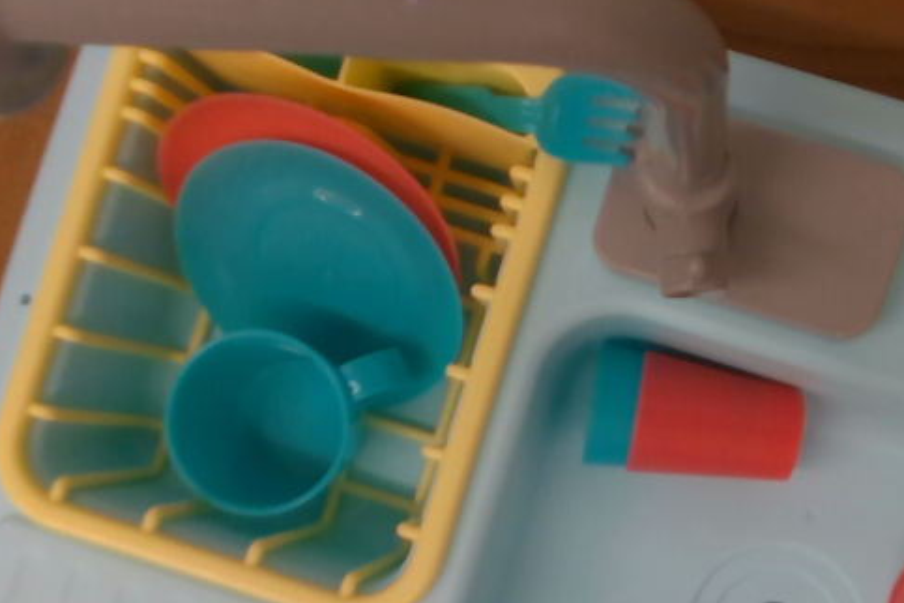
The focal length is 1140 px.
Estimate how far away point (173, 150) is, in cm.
35.0
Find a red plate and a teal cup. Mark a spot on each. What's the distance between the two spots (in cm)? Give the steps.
Red plate: pixel (221, 120), depth ≈ 33.6 cm
Teal cup: pixel (264, 416), depth ≈ 40.2 cm
Difference across the image ≈ 8.5 cm
Depth difference = 40.2 - 33.6 = 6.6 cm
Distance = √(difference across the image² + depth difference²) = √(8.5² + 6.6²) = 10.8 cm
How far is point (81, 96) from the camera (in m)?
0.35
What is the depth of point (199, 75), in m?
0.37
